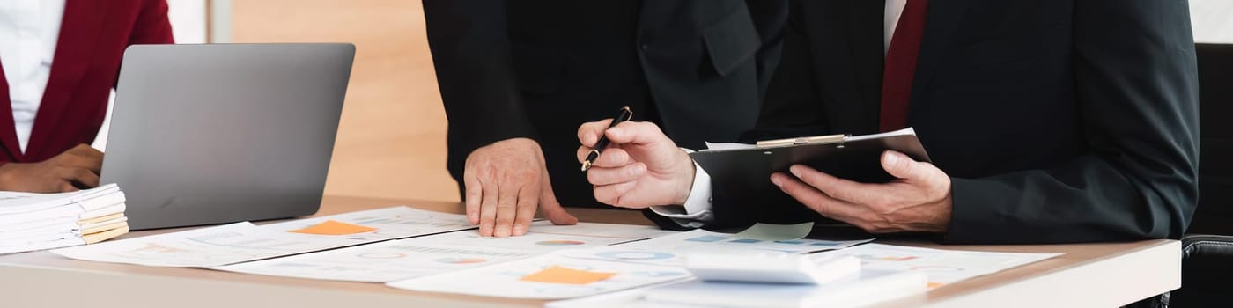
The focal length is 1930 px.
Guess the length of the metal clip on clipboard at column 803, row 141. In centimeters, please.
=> 11 cm
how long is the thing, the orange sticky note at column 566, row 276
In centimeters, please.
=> 9 cm
